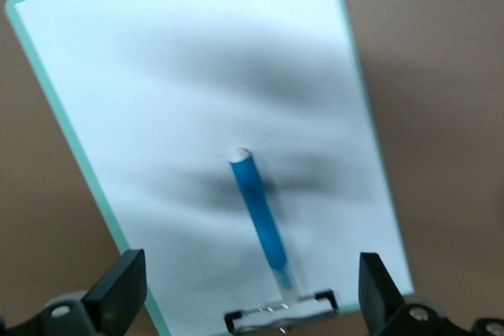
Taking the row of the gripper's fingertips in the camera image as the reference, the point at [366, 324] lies below it.
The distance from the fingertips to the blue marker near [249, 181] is 0.10 m.
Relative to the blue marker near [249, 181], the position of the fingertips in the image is lower.
